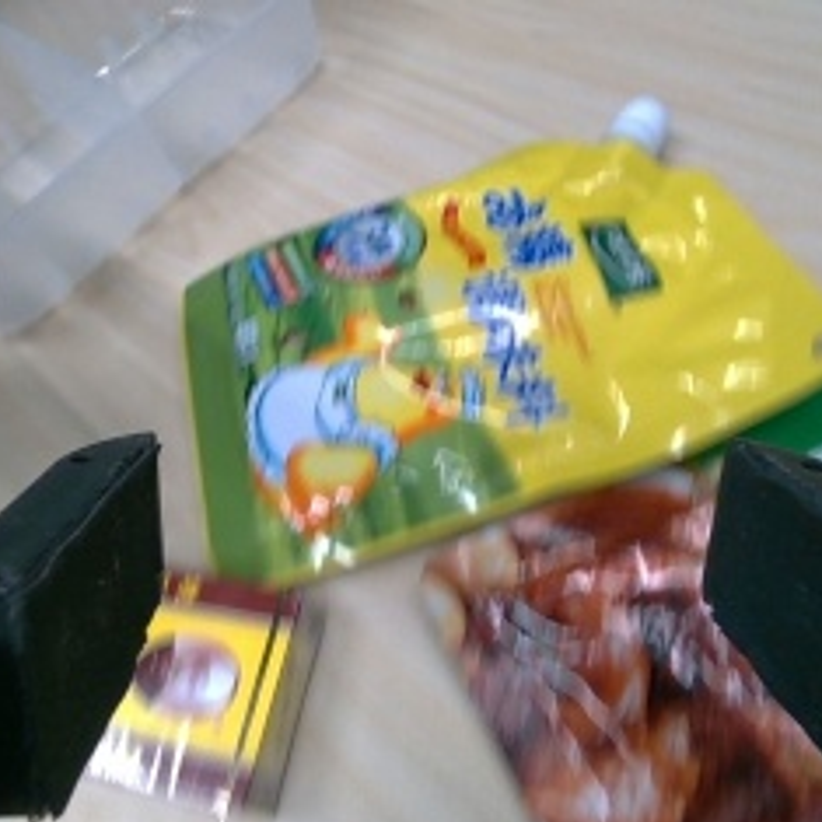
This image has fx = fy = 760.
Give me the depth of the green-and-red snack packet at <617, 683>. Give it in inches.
~7.5 in
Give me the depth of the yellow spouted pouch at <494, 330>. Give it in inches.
~9.8 in
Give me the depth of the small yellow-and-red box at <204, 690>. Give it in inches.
~8.1 in
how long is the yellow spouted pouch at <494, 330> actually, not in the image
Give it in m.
~0.200 m
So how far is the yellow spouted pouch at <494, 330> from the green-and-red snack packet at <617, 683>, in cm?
~11.4 cm
